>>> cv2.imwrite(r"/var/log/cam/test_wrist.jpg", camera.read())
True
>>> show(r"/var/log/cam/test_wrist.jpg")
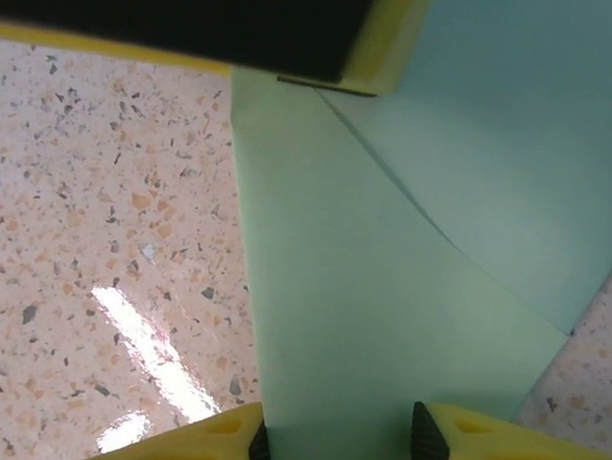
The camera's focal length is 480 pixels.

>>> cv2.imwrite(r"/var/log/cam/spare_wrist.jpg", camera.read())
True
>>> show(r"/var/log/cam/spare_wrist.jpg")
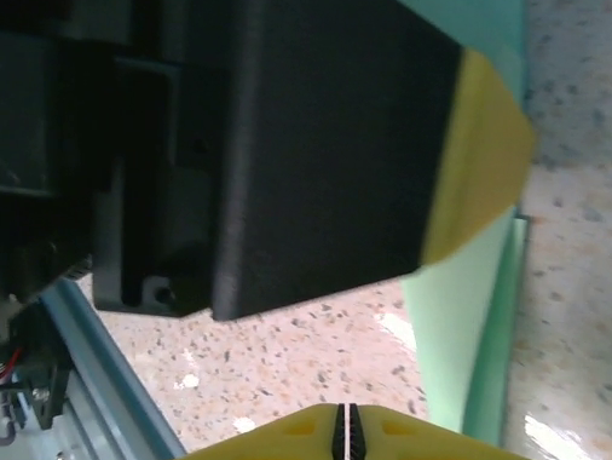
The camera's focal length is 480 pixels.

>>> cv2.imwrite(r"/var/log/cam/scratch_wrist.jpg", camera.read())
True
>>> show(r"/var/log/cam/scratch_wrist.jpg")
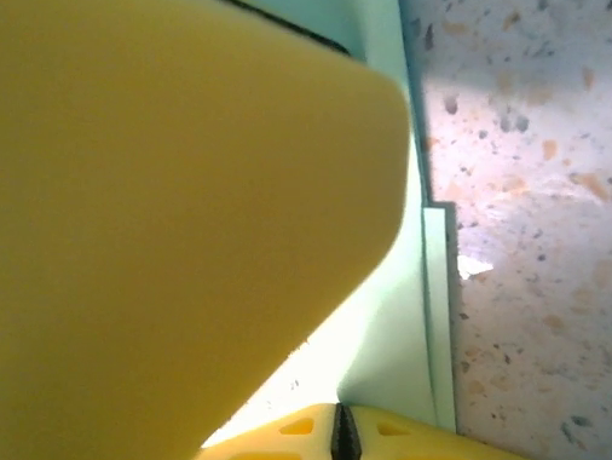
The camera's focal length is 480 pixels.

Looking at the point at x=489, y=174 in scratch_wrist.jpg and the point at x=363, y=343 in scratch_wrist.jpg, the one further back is the point at x=363, y=343 in scratch_wrist.jpg.
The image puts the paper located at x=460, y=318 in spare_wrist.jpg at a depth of 5.3 inches.
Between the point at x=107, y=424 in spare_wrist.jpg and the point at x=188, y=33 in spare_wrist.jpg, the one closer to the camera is the point at x=188, y=33 in spare_wrist.jpg.
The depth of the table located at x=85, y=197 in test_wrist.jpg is 5.1 inches.
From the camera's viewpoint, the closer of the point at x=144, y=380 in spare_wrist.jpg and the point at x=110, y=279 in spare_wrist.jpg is the point at x=110, y=279 in spare_wrist.jpg.
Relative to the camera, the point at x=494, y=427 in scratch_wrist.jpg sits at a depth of 2.8 inches.
